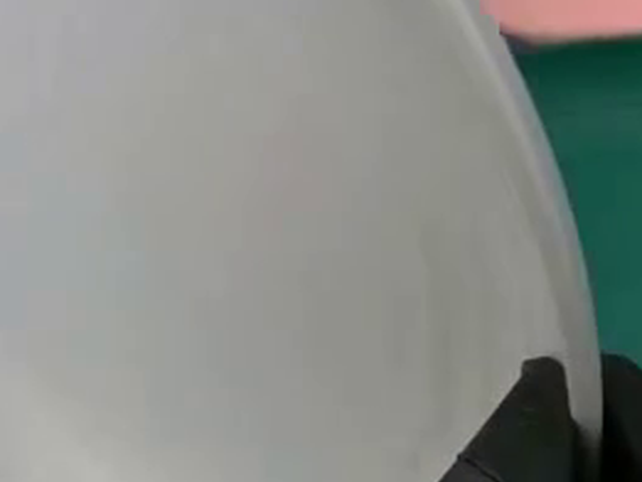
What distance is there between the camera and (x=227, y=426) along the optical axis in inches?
6.62

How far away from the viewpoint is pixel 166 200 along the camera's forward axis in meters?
0.152

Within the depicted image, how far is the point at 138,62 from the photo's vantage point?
14.1 centimetres

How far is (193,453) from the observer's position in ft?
0.576

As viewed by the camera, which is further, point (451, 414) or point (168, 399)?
point (168, 399)

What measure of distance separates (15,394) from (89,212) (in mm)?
53

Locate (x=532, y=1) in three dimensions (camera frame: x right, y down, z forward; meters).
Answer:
(0.110, -0.126, 0.409)

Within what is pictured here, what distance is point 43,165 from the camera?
0.545ft

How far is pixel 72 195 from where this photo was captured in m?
0.165

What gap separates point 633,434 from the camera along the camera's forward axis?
76 millimetres

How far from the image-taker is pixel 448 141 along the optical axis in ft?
0.344

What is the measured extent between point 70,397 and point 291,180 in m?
0.086

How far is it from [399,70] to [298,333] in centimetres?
5.6

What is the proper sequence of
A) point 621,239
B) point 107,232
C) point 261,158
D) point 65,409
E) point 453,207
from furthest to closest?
point 621,239, point 65,409, point 107,232, point 261,158, point 453,207

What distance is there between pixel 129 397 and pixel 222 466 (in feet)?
0.082

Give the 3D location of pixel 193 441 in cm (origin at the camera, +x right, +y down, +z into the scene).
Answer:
(-2.6, 4.2, 17.5)

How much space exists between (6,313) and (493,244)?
12.0cm

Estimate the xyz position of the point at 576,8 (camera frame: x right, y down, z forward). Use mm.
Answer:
(130, -120, 396)

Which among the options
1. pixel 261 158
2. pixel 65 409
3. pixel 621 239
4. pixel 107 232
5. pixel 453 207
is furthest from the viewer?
pixel 621 239

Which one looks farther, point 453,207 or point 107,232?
point 107,232

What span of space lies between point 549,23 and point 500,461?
362 millimetres

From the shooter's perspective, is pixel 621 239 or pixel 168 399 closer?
pixel 168 399

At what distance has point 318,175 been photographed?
0.127 m
